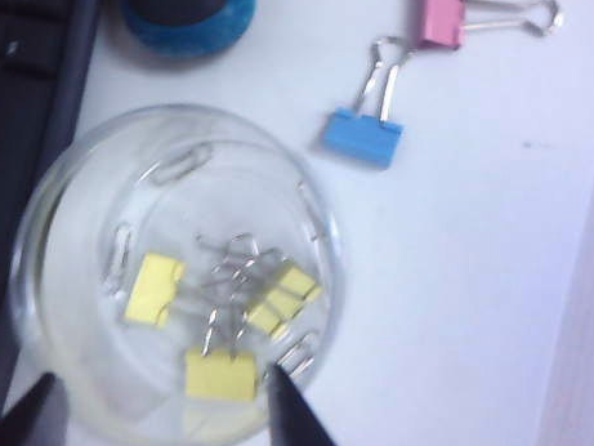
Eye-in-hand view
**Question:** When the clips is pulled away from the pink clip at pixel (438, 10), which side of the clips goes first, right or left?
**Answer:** Left

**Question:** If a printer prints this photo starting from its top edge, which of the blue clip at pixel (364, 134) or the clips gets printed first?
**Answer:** The blue clip

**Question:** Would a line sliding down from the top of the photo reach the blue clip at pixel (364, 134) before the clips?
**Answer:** Yes

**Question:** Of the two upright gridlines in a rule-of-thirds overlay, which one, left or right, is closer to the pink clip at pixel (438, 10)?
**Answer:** Right

